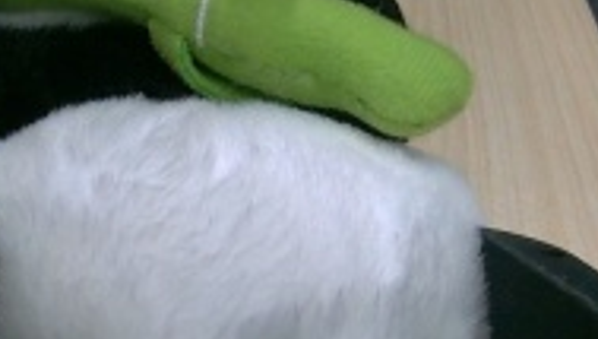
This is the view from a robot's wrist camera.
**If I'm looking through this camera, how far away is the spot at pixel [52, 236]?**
~0.074 meters.

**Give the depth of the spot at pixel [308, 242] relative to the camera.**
~0.076 meters.

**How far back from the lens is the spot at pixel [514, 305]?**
~0.084 meters.

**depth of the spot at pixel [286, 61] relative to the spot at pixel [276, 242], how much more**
~0.021 meters.

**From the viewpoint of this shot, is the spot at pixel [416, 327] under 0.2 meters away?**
Yes.

